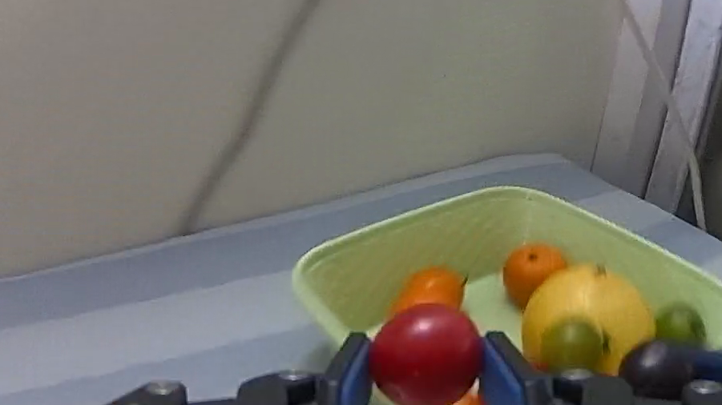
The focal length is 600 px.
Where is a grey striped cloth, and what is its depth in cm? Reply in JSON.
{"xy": [20, 339], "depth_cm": 27.1}
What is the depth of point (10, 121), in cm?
29.3
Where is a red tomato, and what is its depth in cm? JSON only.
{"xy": [426, 358], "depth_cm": 13.5}
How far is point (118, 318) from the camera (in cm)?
30.1
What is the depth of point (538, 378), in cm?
11.3
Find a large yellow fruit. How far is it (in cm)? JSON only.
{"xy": [597, 307], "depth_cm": 24.9}
